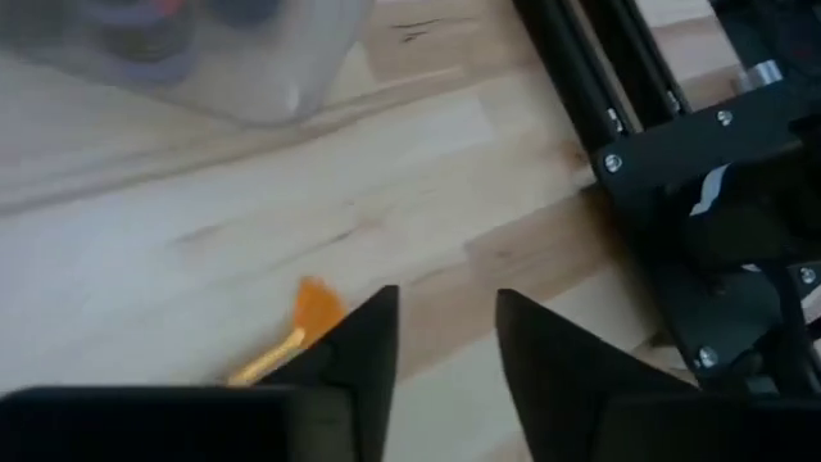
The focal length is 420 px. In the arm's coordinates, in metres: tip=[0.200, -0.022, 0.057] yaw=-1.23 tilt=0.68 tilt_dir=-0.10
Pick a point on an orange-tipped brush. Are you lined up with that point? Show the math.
Orange-tipped brush: pixel (321, 307)
Spot straight below the gripper: (378, 317)
Offset right in the image ≈ -0.025 m
Offset up in the image ≈ 0.005 m
Image right, in the arm's axes = (cos(yaw), sin(yaw)) = (cos(-1.23), sin(-1.23)) = (0.334, -0.942)
Image up, in the arm's axes = (-sin(yaw), cos(yaw)) = (0.942, 0.334)
Move = offset right × image right + offset up × image up = -0.025 × (0.334, -0.942) + 0.005 × (0.942, 0.334) = (-0.004, 0.025) m
Goal = tip + move = (0.200, -0.022) + (-0.004, 0.025) = (0.196, 0.003) m
Length of the move = √((-0.004)² + 0.025²) = 0.025 m
Lined up (within 0.02 m)? 0.025 ≥ 0.02, so no
